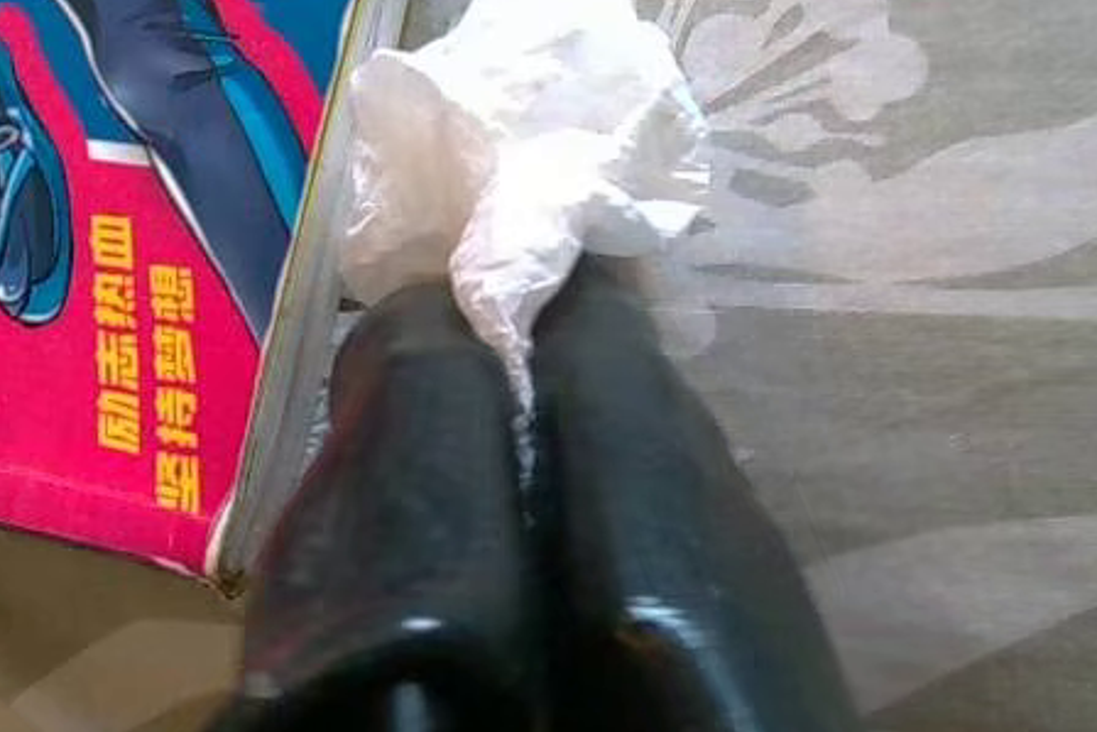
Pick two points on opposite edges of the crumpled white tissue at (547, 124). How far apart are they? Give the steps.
Actual size ≈ 4.1 cm
Edge pixels: (391, 293), (644, 21)
Apparent size = √((644 - 391)² + (293 - 21)²) = 371 px
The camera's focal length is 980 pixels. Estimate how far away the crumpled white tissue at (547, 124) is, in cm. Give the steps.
Distance = focal length × actual size / apparent size = 980 × 4.1 / 371 = 10.8 cm
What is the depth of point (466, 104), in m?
0.102
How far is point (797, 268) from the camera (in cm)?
10.1
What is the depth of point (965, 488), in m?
0.093
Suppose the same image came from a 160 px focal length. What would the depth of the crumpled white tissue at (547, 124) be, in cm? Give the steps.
Distance = focal length × actual size / apparent size = 160 × 4.1 / 371 = 1.8 cm
